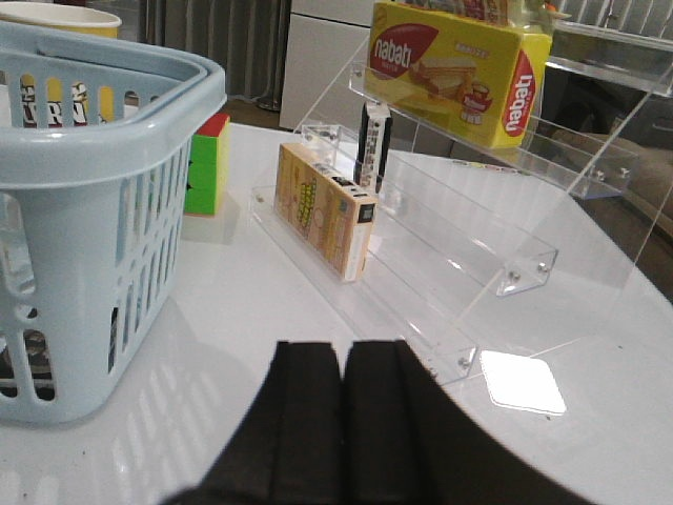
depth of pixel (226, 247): 20.3 inches.
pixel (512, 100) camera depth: 16.3 inches.
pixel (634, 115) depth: 13.5 inches.
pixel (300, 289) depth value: 18.5 inches.
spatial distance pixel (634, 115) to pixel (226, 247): 14.2 inches.
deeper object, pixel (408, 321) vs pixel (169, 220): Pixel (408, 321).
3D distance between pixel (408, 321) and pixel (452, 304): 2.4 inches.
